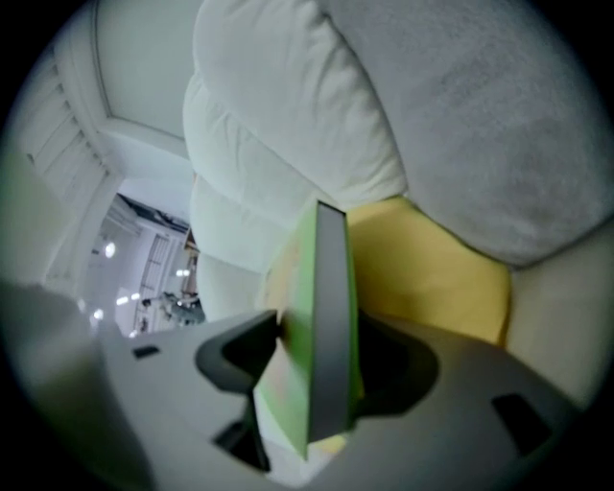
Input: what depth is the spot at pixel (231, 298) at
No need to be exact. Use a full sentence.
Output: The camera sees the spot at pixel (231, 298) at a depth of 30 centimeters.
Input: Compare the spot at pixel (319, 136) with the spot at pixel (395, 211): which one is closer to the camera? Use a full sentence.
Output: Comparing how far the spot at pixel (319, 136) and the spot at pixel (395, 211) are from the camera, the nearer is the spot at pixel (319, 136).
Input: Say the depth of the spot at pixel (436, 158). No need to be exact. Use a full sentence.
Output: The spot at pixel (436, 158) sits 7 centimeters from the camera.
